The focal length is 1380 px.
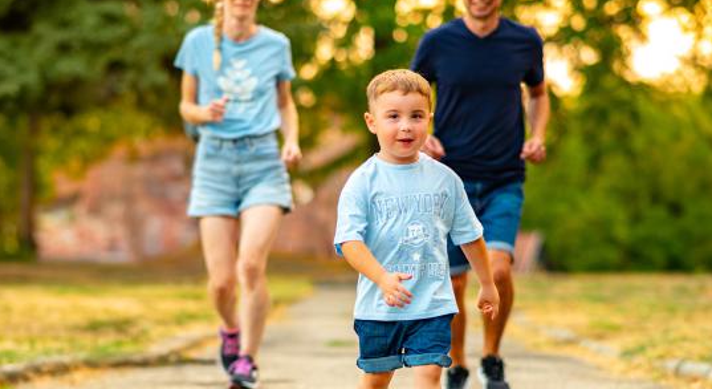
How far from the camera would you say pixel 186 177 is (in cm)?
3688

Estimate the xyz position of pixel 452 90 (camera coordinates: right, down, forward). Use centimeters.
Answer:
(51, -54, 720)

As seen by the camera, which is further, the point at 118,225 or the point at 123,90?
the point at 118,225

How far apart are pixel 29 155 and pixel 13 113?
41.1 ft

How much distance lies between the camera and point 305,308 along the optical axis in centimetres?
1753

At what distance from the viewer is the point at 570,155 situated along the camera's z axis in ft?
106

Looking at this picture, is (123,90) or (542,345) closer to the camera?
(542,345)

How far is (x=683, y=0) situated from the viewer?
50.1 ft

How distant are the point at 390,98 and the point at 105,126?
31.4 meters

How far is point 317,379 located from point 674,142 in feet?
81.4

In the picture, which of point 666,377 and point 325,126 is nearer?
point 666,377

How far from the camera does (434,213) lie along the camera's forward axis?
493 cm

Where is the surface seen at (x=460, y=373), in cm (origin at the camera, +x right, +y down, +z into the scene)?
(56, 96, 742)

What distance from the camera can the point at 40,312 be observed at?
1412cm

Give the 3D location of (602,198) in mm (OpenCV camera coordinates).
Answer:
(5754, 94, 32008)

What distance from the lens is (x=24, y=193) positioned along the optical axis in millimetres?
33904

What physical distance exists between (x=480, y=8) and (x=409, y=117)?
8.11 ft

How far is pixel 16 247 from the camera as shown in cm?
3760

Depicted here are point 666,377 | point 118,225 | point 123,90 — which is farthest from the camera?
point 118,225

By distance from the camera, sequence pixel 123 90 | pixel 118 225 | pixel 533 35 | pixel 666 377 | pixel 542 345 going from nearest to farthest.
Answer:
pixel 533 35, pixel 666 377, pixel 542 345, pixel 123 90, pixel 118 225

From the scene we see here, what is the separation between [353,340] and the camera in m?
12.3

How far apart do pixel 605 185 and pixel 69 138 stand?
13889mm

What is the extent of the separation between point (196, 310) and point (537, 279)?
12746mm
